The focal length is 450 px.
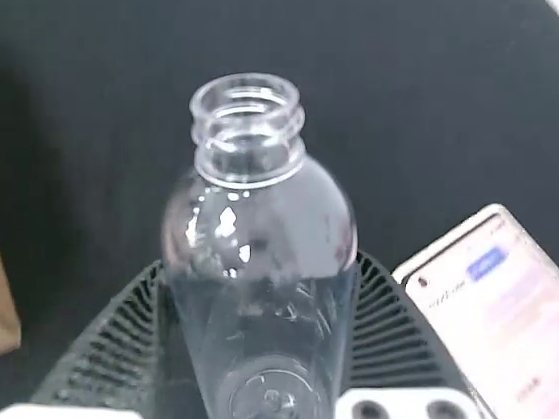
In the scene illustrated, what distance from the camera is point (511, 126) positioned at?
0.250 metres

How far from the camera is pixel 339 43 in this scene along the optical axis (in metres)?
0.260

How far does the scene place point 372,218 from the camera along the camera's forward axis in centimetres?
21.5

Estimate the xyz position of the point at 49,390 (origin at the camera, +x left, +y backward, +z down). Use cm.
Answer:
(4.2, -8.3, 3.3)

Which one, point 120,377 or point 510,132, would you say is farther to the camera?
point 510,132

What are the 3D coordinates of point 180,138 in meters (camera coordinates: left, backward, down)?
(0.048, -0.220, -0.035)

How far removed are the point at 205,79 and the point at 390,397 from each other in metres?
0.194

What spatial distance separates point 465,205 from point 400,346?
14.7 cm

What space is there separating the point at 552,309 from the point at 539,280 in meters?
0.013

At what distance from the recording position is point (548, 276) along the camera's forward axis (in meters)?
0.212

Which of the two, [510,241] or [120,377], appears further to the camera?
[510,241]

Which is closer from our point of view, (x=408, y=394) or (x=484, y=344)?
(x=408, y=394)

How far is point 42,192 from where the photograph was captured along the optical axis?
197mm

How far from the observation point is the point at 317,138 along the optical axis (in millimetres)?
229

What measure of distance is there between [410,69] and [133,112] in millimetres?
152

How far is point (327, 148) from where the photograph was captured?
0.227 m

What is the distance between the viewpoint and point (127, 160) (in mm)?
210
